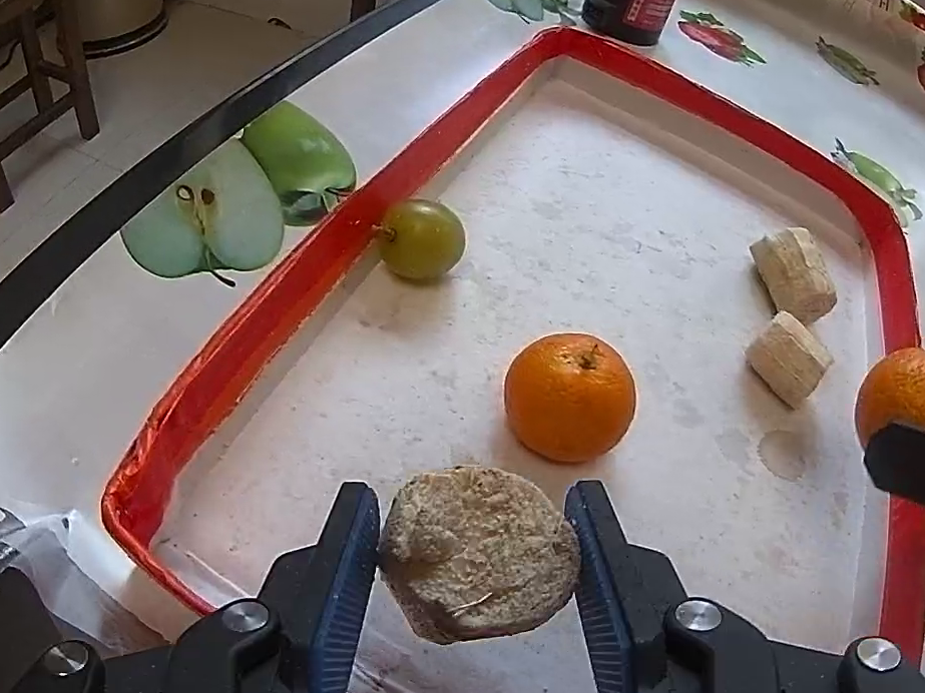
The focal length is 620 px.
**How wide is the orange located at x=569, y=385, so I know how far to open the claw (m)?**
Looks like 0.035 meters.

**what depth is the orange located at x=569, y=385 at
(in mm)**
Depth: 155 millimeters.

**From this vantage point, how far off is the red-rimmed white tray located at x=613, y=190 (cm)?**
25.5 centimeters, roughly.

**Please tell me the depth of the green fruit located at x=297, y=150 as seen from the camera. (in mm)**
Close to 213 millimeters.

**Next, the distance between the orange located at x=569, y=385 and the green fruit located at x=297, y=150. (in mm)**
Looks like 133 millimeters.

